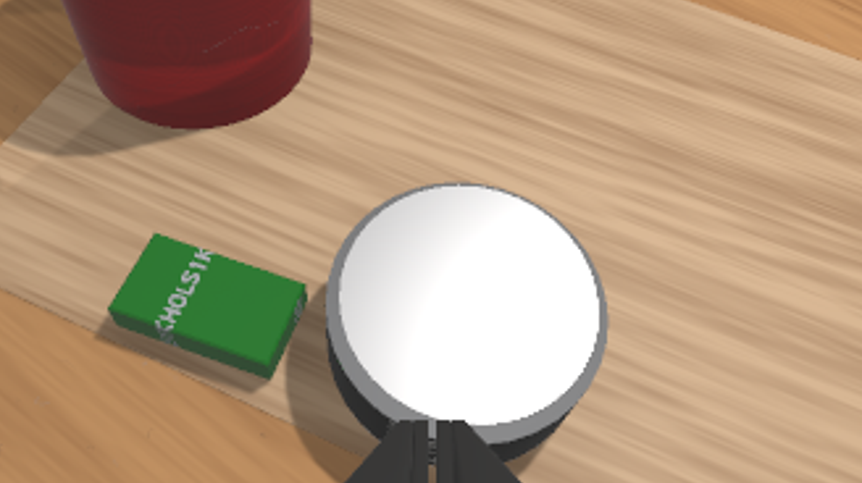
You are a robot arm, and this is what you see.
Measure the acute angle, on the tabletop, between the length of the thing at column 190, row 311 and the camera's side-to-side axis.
18°.
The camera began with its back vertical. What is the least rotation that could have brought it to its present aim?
60°.
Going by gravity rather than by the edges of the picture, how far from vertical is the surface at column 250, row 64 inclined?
1°.
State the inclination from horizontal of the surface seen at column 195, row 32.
90°.
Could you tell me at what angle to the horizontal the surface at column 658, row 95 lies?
0°.
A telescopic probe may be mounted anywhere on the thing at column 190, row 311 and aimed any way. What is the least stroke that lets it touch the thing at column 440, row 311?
1 centimetre.
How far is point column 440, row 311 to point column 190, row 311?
8 centimetres.
